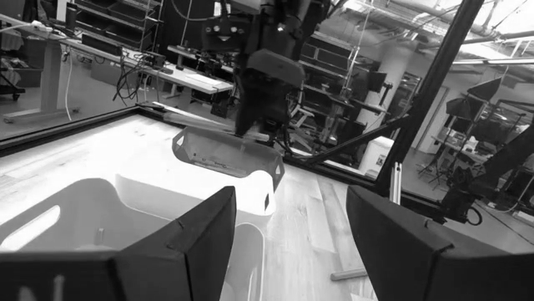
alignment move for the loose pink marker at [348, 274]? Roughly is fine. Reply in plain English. Needs 0.10 m right and 0.24 m down to point at the loose pink marker at [348, 274].
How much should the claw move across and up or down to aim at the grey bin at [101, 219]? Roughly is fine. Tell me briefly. 0.18 m left and 0.10 m down in the gripper's frame.
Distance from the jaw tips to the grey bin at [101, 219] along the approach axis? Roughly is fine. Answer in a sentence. That'd be 0.14 m.
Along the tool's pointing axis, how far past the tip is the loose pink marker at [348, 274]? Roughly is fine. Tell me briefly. About 0.21 m, forward only.
